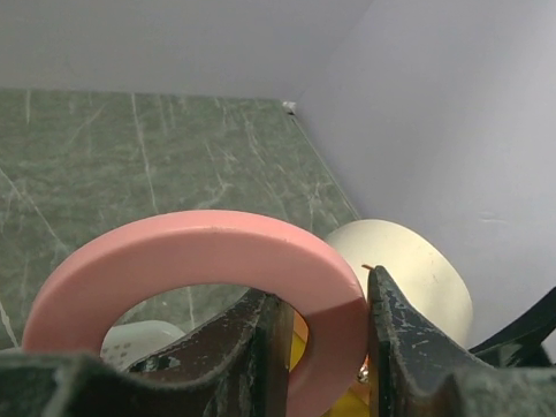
Prompt: Quick one: the spot at [98, 169] or the spot at [398, 145], which is farther out from the camera? Format: JSON
Response: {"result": "spot at [398, 145]"}

Prompt: Depth check: is the spot at [456, 19] in front of the spot at [28, 120] from the camera's point of view? Format: JSON
Response: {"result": false}

Prompt: How far from the camera would you say the spot at [170, 184] is, in millimeters? No need to be exact. Format: JSON
Response: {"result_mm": 764}

Prompt: I'd like to know which is nearer the camera: the spot at [146, 293] or the spot at [13, 240]. Format: JSON
Response: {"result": "spot at [146, 293]"}

